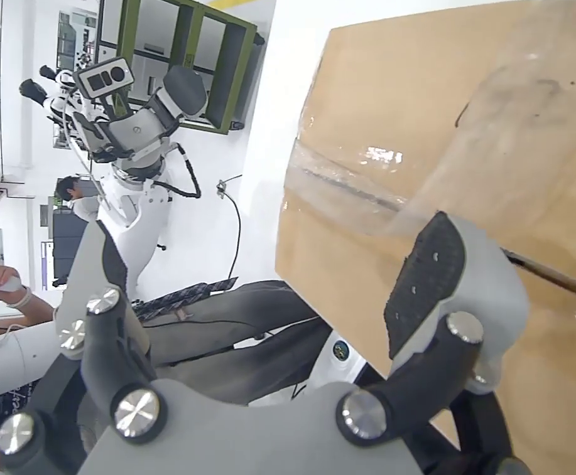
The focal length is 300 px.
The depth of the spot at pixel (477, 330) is 2.8 inches.
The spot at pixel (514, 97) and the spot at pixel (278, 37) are 20.4 inches apart.
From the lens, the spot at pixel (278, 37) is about 20.9 inches away.
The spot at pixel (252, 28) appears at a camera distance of 57.7 inches.
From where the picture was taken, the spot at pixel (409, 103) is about 7.1 inches away.
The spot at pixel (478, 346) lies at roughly 2.8 inches from the camera.
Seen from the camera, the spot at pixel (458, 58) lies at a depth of 6.1 inches.
